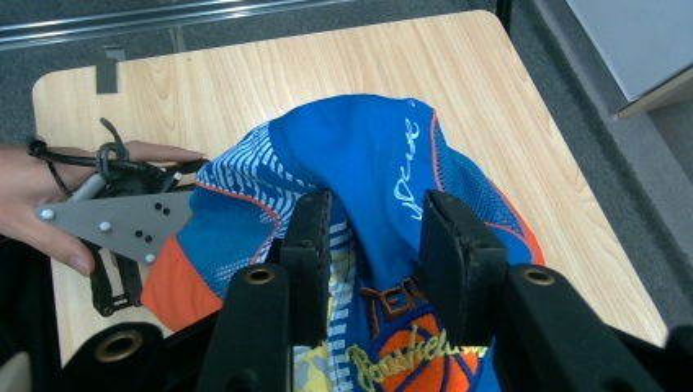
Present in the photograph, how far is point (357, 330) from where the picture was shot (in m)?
0.10

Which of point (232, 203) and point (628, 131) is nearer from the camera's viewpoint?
point (232, 203)

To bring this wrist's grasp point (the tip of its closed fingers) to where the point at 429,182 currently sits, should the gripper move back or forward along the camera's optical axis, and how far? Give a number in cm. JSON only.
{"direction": "forward", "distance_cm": 2.8}

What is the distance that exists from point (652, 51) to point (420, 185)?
4.742ft

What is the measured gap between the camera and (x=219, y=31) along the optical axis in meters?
1.17

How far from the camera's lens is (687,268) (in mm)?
1135

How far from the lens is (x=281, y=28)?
1.21 m

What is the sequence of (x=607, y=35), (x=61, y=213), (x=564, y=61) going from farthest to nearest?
(x=564, y=61), (x=607, y=35), (x=61, y=213)

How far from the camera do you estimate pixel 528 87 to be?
0.49m

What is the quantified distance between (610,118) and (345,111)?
4.947ft

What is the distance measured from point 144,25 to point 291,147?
1266 millimetres

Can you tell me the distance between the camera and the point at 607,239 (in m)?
0.43

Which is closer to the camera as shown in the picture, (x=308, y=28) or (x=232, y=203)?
(x=232, y=203)

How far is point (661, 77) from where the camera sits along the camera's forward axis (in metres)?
1.13

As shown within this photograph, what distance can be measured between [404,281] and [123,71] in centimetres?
43.2

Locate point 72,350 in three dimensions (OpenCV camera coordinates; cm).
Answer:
(-23.9, 13.6, 30.8)

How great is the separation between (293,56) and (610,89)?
133.8cm

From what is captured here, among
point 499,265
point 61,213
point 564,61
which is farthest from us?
point 564,61

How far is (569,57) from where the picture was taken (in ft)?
4.31

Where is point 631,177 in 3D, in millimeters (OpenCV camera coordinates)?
(988, -64, 1218)

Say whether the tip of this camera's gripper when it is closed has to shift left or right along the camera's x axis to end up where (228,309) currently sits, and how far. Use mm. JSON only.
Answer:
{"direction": "left", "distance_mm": 28}

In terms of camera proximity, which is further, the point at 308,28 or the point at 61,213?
the point at 308,28

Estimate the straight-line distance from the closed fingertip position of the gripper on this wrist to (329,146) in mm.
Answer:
35

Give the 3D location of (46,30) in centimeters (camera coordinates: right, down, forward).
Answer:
(-87.1, -48.2, 102.8)

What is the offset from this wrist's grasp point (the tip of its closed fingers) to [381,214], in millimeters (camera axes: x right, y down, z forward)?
(4, 0, 11)

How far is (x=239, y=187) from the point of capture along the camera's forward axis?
5.81 inches

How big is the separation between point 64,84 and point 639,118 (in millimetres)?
1677
